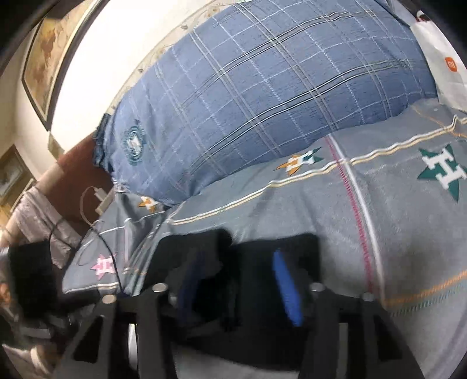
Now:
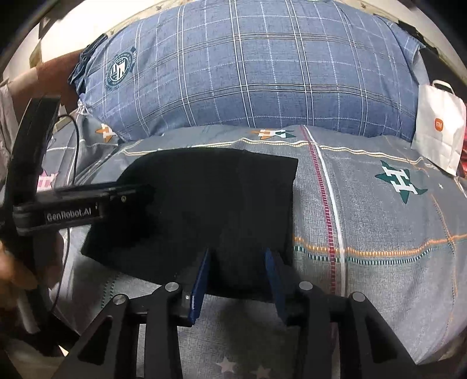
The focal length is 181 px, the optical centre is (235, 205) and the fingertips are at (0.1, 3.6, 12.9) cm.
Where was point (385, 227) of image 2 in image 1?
[436, 251]
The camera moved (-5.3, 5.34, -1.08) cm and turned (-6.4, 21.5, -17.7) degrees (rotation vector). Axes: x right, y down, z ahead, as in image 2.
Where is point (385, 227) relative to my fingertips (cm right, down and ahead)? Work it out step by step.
In image 1: (436, 251)
Lens distortion: too large to triangulate
Estimated depth: about 15.5 cm
Right of the camera: about 17.5 cm
Down from the camera: about 2.5 cm
Offset = (right, down, depth) - fingertips = (17.5, 2.5, 15.5) - (0.1, 3.6, 12.9) = (17.4, -1.1, 2.6) cm
Is that point where the fingertips would close? no
